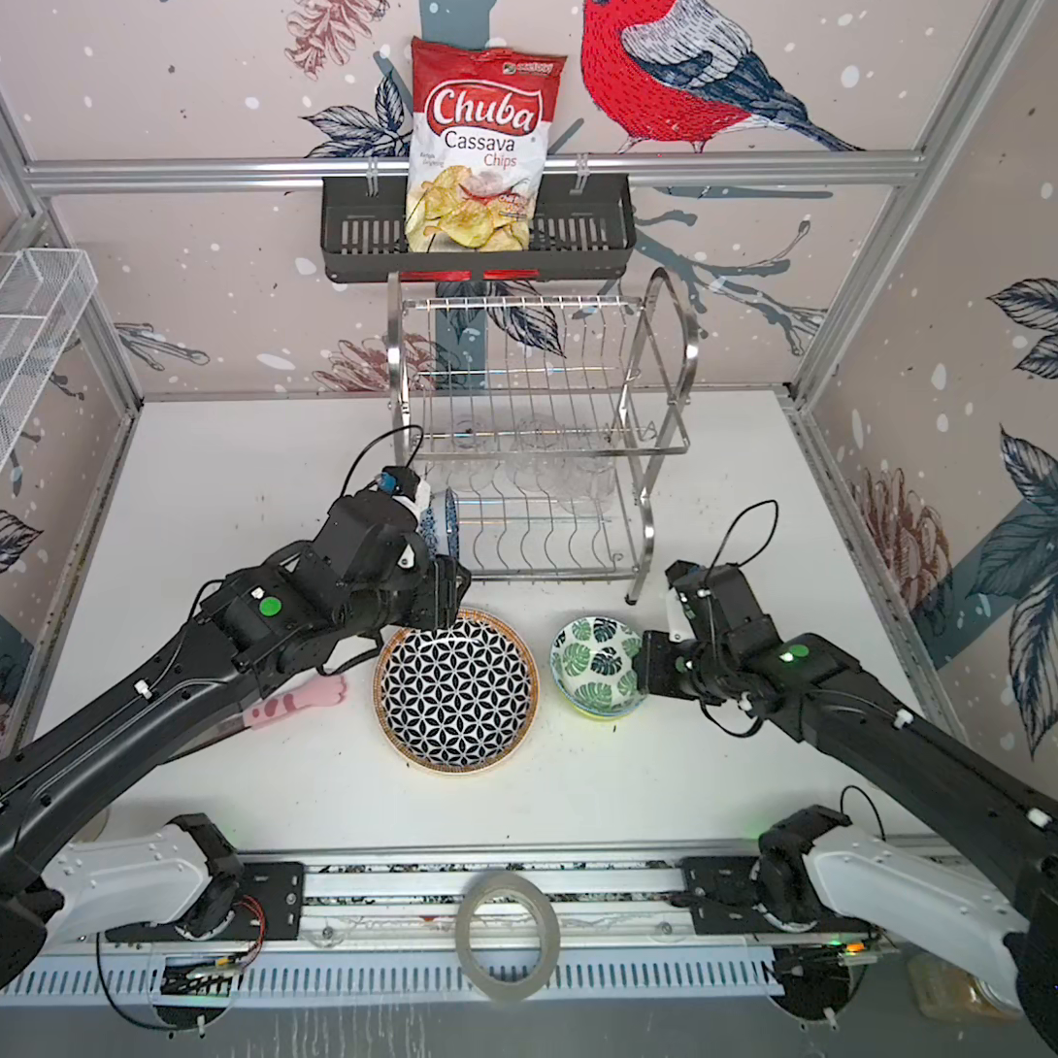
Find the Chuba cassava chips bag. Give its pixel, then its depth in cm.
(479, 115), 84.2 cm
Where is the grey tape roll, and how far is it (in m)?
(475, 889), 0.720 m
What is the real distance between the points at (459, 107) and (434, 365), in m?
0.48
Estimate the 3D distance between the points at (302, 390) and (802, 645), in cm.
90.0
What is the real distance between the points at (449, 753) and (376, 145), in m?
0.79
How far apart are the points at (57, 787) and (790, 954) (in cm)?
72.7
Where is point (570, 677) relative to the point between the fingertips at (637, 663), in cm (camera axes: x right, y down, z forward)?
-8.0, 2.0, 0.7
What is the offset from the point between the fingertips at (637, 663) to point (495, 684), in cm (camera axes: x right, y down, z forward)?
-17.0, 3.3, 2.0
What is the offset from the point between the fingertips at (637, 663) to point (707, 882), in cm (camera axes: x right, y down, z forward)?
4.3, 20.1, -10.7
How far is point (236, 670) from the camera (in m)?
0.47
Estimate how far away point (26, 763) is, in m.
0.43
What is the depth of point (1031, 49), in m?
0.81
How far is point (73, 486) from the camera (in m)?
1.17
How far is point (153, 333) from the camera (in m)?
1.19
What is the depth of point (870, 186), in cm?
98.5
